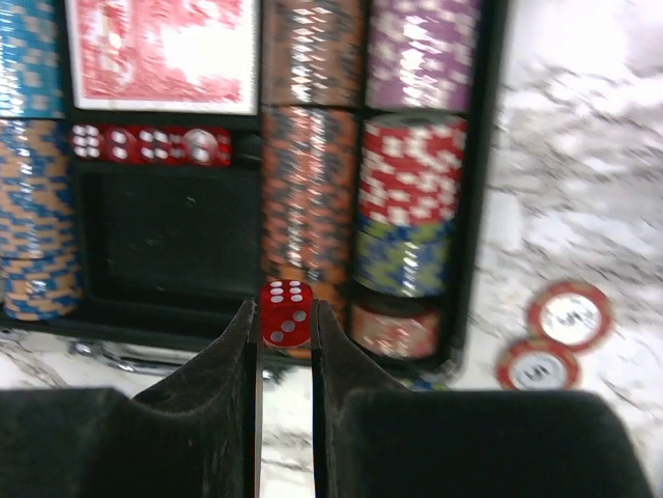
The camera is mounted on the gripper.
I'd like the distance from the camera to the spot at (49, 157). 21.0 cm
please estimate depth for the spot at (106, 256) 24.8 cm
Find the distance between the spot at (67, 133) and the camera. 21.6 cm
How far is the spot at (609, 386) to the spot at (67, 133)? 30.6 cm
